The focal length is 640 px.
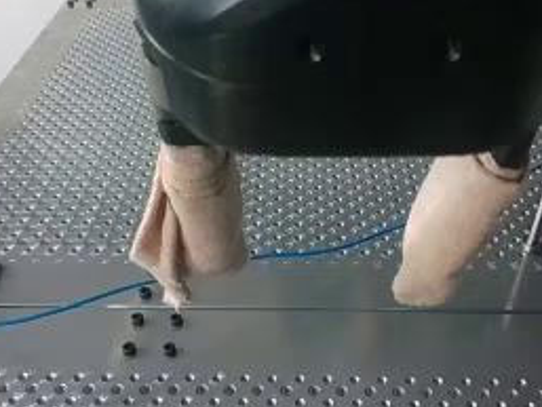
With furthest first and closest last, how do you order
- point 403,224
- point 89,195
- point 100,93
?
point 100,93 → point 89,195 → point 403,224

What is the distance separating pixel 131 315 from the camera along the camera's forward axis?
509 millimetres

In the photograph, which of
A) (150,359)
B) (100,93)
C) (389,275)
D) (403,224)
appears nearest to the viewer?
(150,359)

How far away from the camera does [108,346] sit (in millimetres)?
490

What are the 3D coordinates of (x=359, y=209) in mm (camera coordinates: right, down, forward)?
(86, 6, 621)

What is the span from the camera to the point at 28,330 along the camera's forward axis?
504 mm

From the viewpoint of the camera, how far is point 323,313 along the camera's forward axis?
1.681ft

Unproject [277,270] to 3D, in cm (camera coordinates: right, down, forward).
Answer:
(0.6, 5.9, 55.4)

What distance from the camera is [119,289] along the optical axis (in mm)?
531

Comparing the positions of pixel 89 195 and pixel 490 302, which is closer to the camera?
pixel 490 302

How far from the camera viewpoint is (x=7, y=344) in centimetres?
49.3

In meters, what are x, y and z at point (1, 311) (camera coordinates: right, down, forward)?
(-0.216, 0.086, 0.521)

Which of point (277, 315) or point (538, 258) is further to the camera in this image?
point (538, 258)

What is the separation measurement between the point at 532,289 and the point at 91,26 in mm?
758

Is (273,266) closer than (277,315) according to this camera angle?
No

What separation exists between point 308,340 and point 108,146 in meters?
0.35

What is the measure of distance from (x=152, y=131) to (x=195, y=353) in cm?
33.6

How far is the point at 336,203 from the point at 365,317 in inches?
5.97

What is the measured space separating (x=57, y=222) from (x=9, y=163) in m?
0.13

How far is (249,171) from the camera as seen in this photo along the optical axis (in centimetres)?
67.7

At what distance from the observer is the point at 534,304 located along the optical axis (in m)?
0.52

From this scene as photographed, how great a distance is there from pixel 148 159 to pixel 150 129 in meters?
0.06

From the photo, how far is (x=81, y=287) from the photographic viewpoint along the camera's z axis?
54.0 cm
